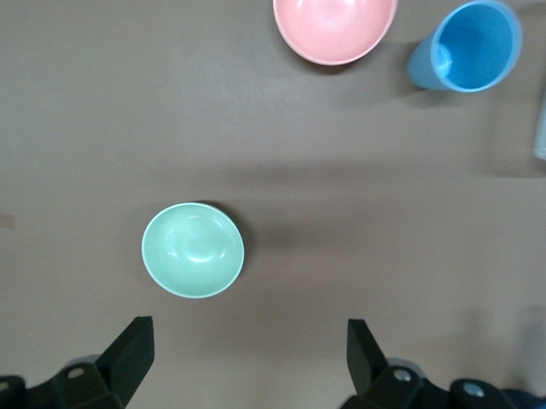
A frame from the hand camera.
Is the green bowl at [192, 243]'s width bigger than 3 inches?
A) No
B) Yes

B

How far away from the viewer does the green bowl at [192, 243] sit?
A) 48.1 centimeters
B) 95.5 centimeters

A

